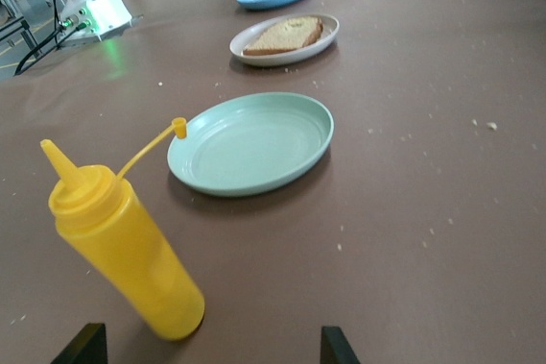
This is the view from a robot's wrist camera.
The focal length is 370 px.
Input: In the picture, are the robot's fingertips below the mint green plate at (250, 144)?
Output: Yes.
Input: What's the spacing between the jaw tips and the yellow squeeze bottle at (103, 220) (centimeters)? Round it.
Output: The yellow squeeze bottle at (103, 220) is 9 cm away.
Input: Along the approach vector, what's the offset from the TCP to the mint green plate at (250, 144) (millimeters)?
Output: Estimated 312 mm.
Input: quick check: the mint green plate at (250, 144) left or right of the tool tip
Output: My answer: right.
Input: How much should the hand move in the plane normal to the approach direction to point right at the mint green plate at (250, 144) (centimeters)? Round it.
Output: Aligning the claw with the mint green plate at (250, 144) in gripper coordinates takes 3 cm to the right and 9 cm up.
